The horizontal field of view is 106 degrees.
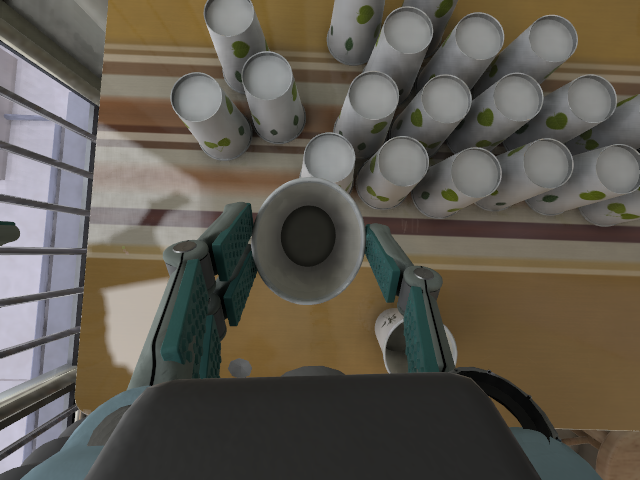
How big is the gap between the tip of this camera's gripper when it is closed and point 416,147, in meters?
0.19

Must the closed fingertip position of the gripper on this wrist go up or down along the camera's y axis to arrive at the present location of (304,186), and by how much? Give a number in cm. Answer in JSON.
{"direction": "up", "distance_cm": 3.8}

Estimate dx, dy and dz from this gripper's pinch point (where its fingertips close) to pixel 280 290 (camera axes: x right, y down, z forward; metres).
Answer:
(-0.018, 0.023, 0.009)

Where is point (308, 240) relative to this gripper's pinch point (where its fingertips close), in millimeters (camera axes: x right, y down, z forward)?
(-5, -6, 77)

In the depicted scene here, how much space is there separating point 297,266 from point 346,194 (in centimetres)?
9.0

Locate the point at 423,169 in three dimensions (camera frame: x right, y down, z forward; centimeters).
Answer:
(10.6, -7.3, 25.1)

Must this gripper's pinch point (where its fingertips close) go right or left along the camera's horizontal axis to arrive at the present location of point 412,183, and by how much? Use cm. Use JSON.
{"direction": "right", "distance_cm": 10.0}

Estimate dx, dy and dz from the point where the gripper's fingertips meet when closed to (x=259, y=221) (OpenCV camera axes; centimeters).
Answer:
(-2.9, -1.6, 0.4)

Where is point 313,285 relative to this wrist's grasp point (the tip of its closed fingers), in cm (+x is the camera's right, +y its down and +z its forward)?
(0.1, 2.4, 3.2)

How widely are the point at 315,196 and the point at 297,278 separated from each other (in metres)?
0.06

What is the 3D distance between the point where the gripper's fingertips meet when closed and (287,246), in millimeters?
79

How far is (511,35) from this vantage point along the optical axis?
33.8 cm

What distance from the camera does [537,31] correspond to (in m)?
0.26

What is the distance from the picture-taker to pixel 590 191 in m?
0.26

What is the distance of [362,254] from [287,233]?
0.286ft

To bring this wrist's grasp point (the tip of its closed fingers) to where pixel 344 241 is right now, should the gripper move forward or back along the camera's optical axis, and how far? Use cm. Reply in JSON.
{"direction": "forward", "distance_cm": 4.7}

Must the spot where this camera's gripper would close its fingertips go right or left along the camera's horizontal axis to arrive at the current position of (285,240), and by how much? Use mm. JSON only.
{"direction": "left", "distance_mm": 24}

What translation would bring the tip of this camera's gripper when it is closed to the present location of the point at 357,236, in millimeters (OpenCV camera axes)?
(28, -8, 16)

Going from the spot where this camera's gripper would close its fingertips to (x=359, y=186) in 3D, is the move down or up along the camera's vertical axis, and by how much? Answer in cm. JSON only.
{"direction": "up", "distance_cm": 7.5}

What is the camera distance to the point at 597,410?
1.025 ft
